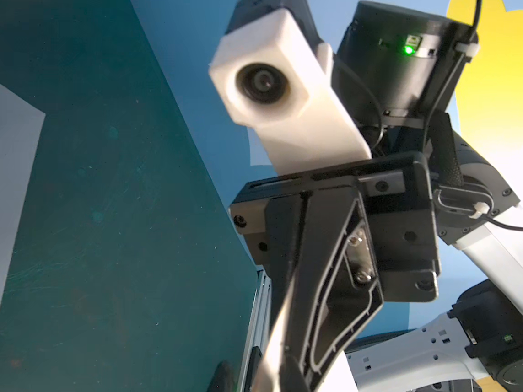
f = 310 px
Query: Need the left-right offset of the paper at (268,384) wrt the fingertips.
Result: 0.3 cm to the right
